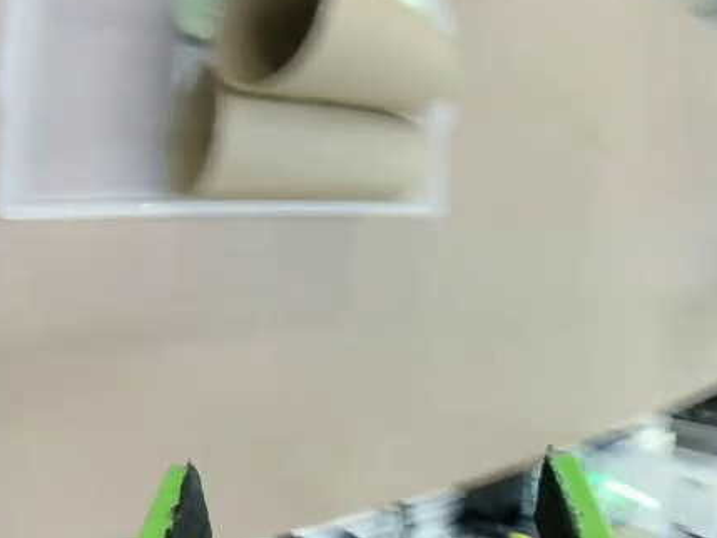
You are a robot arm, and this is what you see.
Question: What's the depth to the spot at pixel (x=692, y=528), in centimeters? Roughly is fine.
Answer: It's about 82 centimeters away.

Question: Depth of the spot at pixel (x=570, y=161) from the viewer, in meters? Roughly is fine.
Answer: 0.61 meters from the camera.

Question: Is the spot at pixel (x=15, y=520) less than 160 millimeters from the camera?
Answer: nope

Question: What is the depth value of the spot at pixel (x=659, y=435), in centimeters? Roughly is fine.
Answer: That's 103 centimeters.

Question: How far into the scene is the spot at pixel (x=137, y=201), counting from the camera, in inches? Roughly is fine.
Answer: That's 15 inches.

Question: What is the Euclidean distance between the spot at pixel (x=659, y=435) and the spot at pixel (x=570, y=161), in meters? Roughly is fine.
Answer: My estimate is 0.70 meters.

